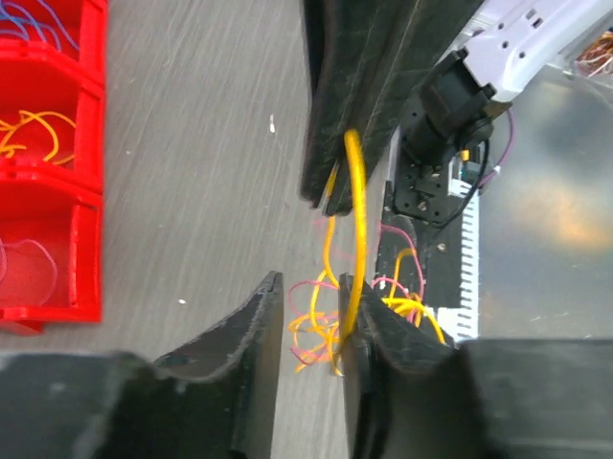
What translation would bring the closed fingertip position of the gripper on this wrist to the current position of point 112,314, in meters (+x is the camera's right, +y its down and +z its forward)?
(-0.182, 0.059, 0.239)

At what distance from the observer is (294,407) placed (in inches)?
15.42

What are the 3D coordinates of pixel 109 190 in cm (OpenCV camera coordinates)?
(-20.1, -4.0, 43.2)

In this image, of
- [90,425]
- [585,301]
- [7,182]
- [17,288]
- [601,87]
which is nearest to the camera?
[90,425]

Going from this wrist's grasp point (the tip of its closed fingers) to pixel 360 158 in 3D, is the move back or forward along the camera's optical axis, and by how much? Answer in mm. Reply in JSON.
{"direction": "back", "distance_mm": 51}

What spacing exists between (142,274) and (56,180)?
0.113m

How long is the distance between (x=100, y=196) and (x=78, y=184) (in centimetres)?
2.4

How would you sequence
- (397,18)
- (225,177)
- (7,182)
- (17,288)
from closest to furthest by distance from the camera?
(397,18) → (7,182) → (17,288) → (225,177)

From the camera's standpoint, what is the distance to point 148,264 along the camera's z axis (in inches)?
16.23

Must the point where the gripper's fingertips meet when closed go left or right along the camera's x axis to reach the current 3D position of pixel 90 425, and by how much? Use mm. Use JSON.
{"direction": "left", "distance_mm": 19}

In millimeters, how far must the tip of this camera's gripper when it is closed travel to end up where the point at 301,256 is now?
302

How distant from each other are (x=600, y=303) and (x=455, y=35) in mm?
572

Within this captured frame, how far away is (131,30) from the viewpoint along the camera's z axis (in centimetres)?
51.4

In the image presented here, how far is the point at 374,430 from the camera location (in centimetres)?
7.2

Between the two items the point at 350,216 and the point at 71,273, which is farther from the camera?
the point at 350,216

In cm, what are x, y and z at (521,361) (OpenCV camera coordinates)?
(1.8, 1.1, 3.3)

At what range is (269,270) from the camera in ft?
1.435

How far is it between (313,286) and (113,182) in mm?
235

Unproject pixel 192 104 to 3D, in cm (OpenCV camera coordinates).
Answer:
(-13.4, -14.7, 49.3)

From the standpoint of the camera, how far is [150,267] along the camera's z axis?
41.2 cm

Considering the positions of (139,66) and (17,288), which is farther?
(139,66)

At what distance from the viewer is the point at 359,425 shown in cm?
9.1

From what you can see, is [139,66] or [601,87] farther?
[601,87]

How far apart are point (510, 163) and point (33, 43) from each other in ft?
1.875

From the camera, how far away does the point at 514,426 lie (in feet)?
0.099

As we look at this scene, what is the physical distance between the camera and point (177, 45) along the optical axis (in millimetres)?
521

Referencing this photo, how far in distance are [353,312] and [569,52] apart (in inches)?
31.00
